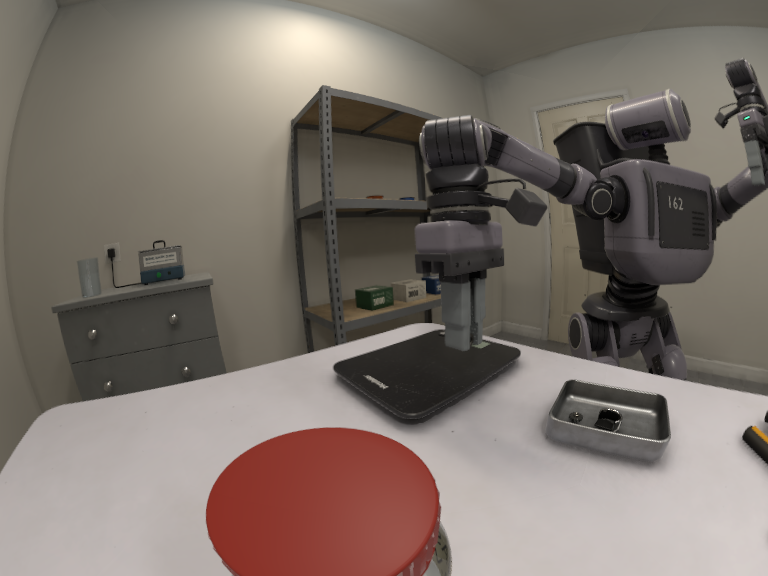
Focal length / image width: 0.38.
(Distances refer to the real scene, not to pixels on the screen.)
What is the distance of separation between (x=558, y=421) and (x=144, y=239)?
4.811 feet

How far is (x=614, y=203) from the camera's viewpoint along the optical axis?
482 millimetres

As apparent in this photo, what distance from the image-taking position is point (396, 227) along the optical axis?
5.849 feet

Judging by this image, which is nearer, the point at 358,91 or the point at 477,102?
the point at 358,91

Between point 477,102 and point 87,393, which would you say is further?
point 477,102

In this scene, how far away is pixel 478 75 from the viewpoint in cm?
220.2

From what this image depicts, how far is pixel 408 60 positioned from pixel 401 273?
1.62 meters

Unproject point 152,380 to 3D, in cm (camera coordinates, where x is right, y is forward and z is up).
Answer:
(-75.4, 70.1, -30.1)

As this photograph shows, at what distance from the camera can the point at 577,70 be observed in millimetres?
1503

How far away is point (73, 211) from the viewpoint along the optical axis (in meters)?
0.72

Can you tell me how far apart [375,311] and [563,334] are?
1782 mm

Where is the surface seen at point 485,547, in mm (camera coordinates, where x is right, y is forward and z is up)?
(61, 118, -157)

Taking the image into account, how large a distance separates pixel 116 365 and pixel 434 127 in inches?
41.56

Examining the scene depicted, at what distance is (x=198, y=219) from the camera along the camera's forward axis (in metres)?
1.11

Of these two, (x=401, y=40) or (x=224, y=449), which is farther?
(x=401, y=40)

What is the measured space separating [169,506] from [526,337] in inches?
106.21

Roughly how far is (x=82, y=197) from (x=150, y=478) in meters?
1.39

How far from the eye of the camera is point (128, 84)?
0.75 m

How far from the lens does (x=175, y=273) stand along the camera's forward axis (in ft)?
2.78

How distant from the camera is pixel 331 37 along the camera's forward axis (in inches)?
52.57

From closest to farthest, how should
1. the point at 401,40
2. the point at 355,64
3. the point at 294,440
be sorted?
the point at 294,440 → the point at 355,64 → the point at 401,40

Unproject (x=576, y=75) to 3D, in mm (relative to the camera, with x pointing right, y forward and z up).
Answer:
(1554, 1528, 1716)

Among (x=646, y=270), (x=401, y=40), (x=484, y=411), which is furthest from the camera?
(x=401, y=40)
